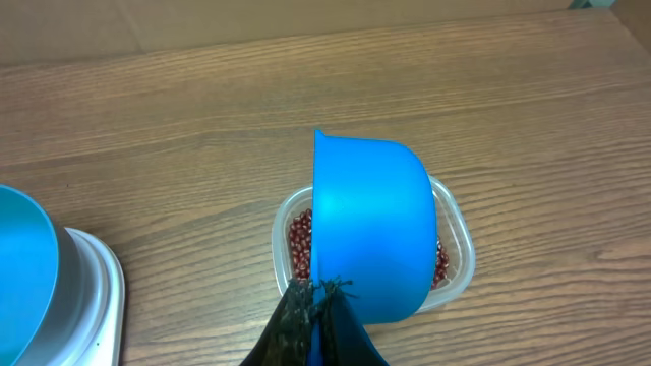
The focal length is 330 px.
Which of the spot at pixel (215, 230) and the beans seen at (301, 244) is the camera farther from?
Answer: The spot at pixel (215, 230), I'd say.
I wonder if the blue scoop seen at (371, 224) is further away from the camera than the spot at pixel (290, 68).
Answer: no
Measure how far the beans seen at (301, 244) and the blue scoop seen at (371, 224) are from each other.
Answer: Looks like 17.7 cm.
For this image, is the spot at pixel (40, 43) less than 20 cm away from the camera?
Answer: no
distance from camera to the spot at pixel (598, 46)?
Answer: Around 48.4 cm.
